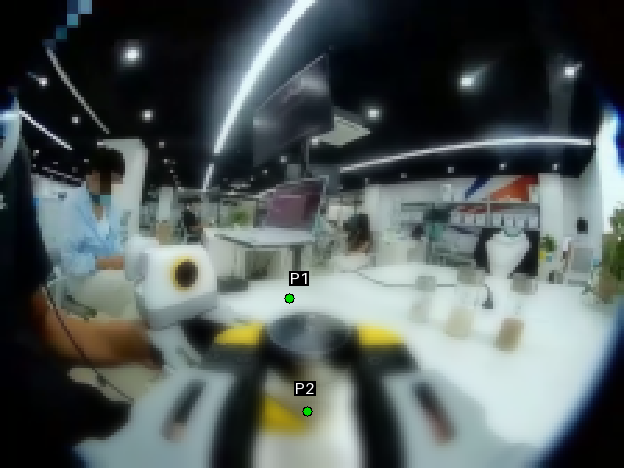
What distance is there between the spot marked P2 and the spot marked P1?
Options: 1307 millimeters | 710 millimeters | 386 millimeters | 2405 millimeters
386 millimeters

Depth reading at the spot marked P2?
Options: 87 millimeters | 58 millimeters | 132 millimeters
87 millimeters

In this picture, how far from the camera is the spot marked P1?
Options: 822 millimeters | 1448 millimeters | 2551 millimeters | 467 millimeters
467 millimeters

